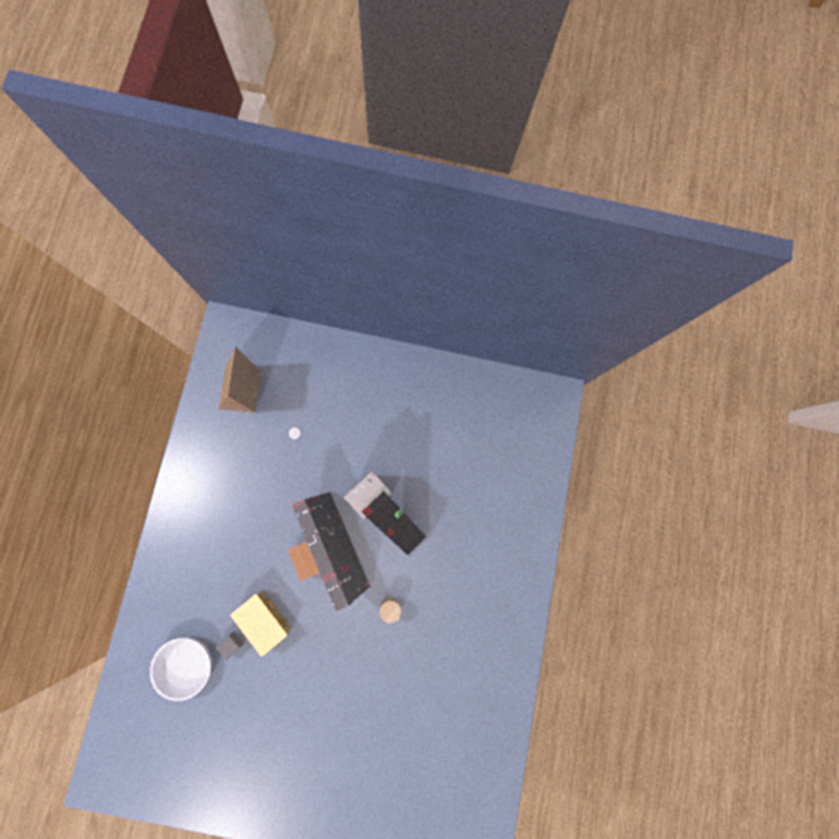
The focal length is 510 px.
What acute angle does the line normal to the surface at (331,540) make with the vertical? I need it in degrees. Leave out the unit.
71
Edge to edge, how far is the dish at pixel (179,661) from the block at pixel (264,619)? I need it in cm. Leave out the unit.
6.7
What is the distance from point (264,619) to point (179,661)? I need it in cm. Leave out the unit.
16.3
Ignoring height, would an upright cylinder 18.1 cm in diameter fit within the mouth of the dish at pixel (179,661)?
no
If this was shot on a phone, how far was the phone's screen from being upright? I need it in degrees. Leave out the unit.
81
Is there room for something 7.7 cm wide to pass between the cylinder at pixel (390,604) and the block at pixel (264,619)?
yes
